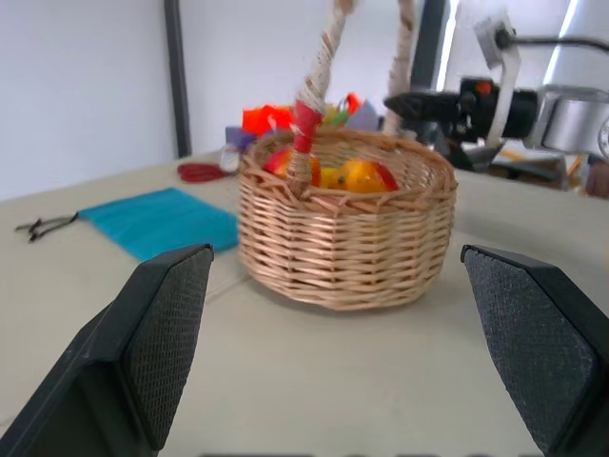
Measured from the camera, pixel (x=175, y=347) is 3.0 inches away.
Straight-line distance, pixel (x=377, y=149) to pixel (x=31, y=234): 15.9 inches.
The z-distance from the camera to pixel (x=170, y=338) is 2.9 inches.
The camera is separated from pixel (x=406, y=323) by 12.0 inches.
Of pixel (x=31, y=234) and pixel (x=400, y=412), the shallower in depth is pixel (x=400, y=412).
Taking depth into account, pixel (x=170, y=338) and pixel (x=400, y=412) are 7.9 inches apart.
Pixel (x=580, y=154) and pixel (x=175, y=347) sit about 15.2 inches from each other.
